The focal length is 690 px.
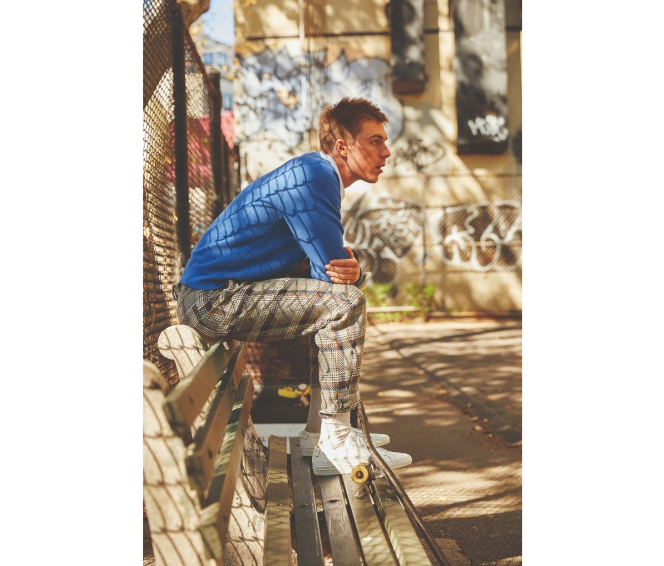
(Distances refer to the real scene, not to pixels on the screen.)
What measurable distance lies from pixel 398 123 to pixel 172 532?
13935 millimetres

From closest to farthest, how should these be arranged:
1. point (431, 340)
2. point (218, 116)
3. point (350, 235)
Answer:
point (218, 116) → point (431, 340) → point (350, 235)

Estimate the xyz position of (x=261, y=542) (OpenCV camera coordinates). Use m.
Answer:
(-0.23, 0.84, 2.24)

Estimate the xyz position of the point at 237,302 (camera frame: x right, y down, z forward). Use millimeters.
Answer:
(-339, 71, 2506)

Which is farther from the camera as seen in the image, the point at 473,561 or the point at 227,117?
the point at 227,117

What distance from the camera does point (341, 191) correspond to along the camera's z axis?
2709 mm

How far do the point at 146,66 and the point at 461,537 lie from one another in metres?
2.53

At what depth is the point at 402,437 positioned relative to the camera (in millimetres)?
5164

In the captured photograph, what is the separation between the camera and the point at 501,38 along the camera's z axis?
1459 cm

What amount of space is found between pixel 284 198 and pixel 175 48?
1.57m

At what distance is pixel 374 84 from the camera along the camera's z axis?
580 inches

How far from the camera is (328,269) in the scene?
2496 millimetres

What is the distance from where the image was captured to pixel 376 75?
14750 mm

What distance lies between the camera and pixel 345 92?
14.8 metres

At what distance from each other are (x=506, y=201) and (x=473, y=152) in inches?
49.6

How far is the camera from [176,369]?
341 cm

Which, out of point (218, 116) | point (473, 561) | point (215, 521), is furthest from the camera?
point (218, 116)

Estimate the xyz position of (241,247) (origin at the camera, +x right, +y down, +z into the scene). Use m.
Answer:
(-0.34, -0.13, 2.59)

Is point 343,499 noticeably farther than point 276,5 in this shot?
No

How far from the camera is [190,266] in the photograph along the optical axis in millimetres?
2647

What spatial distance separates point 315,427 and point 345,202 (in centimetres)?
1171

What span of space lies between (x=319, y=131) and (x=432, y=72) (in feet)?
41.5

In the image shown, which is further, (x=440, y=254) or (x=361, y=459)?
(x=440, y=254)
